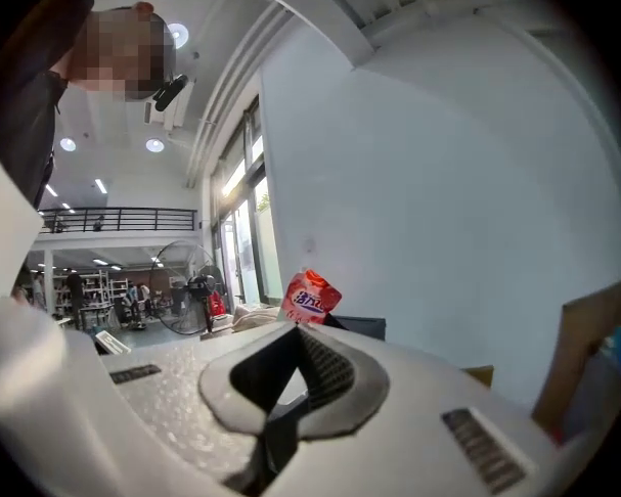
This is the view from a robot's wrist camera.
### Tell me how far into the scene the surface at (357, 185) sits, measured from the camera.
81.4 cm

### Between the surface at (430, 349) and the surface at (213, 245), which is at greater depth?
the surface at (213, 245)

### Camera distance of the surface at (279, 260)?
130.8 cm

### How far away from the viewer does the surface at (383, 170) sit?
71.0 cm

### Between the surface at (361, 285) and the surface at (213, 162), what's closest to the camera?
the surface at (361, 285)

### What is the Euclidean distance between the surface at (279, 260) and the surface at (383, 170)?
100.8 cm

